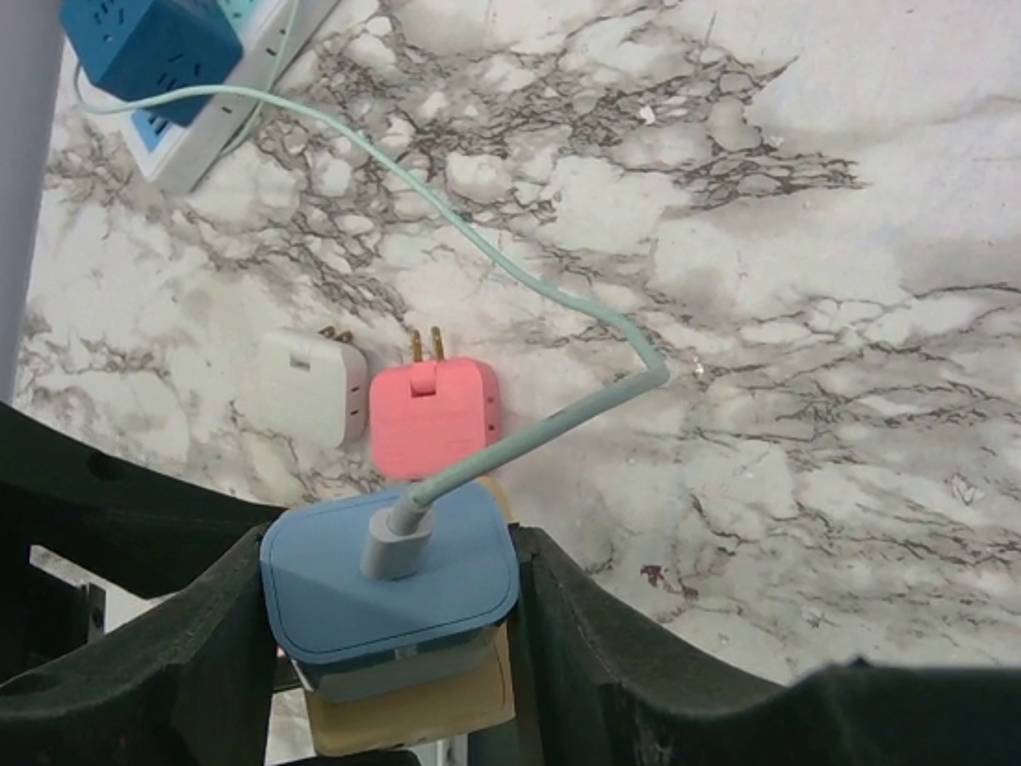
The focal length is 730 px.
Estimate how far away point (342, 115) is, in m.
0.398
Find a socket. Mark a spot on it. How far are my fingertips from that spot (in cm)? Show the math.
Where the fingertips would meet: pixel (409, 545), depth ~ 14.9 cm
Socket: pixel (142, 47), depth ~ 35.9 cm
Ahead = object depth - fingertip depth = 35.9 - 14.9 = 21.0 cm
Right of the fingertips ~ -14.2 cm
Down from the fingertips ~ -22.1 cm
Total distance = sqrt(ahead**2 + right**2 + down**2) = sqrt(21.0**2 + (-14.2)**2 + (-22.1)**2) = 33.6 cm
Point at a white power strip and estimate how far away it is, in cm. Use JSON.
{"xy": [175, 156], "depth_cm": 42.8}
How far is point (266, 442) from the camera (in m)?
0.428
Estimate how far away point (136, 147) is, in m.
0.440
